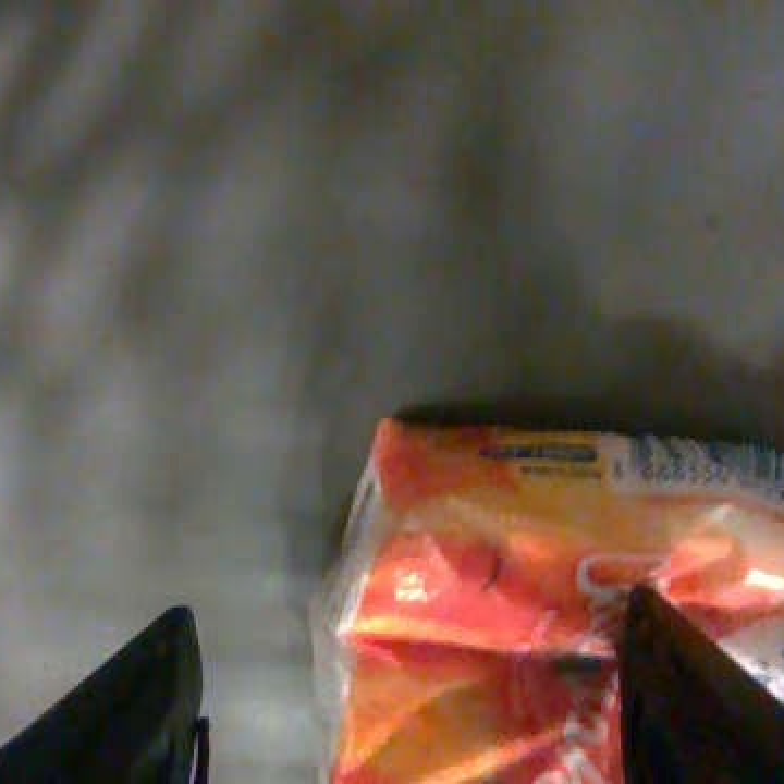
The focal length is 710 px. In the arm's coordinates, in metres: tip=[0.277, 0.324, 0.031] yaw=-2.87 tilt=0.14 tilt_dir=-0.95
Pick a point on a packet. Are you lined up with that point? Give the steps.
Packet: pixel (515, 523)
Where the gripper would land: (387, 643)
Error right in the picture ~ 0.015 m
Error up in the picture ~ 0.022 m
Picture right, in the arm's axes = (cos(yaw), sin(yaw)) = (cos(-2.87), sin(-2.87)) = (-0.963, -0.268)
Picture up, in the arm's axes = (-sin(yaw), cos(yaw)) = (0.268, -0.963)
Move = error right * picture right + error up * picture up = 0.015 * (-0.963, -0.268) + 0.022 * (0.268, -0.963) = (-0.009, -0.025) m
Goal = tip + move = (0.277, 0.324) + (-0.009, -0.025) = (0.268, 0.299) m
Length of the move = sqrt((-0.009)**2 + (-0.025)**2) = 0.027 m
Lined up (within 0.02 m)? 0.027 >= 0.02, so no
